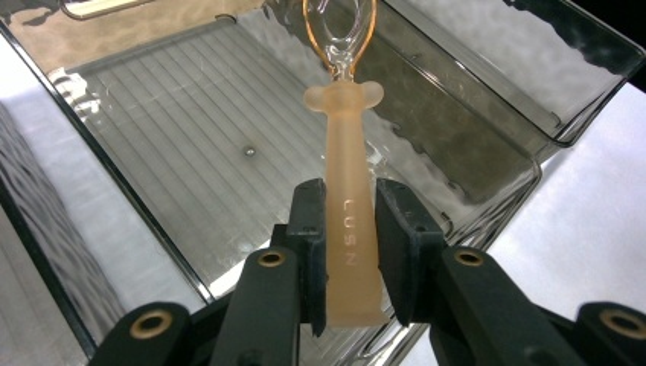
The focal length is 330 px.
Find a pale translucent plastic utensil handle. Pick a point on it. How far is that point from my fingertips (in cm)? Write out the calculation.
Where the fingertips would meet: at (351, 205), depth ≈ 11.4 cm
Pale translucent plastic utensil handle: at (340, 99), depth ≈ 9.2 cm
Forward = object depth - fingertip depth = 9.2 - 11.4 = -2.2 cm
Right of the fingertips ≈ -0.5 cm
Down from the fingertips ≈ -3.1 cm
Total distance = sqrt(forward^2 + right^2 + down^2) = sqrt((-2.2)^2 + (-0.5)^2 + (-3.1)^2) = 3.8 cm
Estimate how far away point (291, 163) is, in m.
0.22
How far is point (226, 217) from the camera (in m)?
0.20
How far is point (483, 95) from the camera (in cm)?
18.4
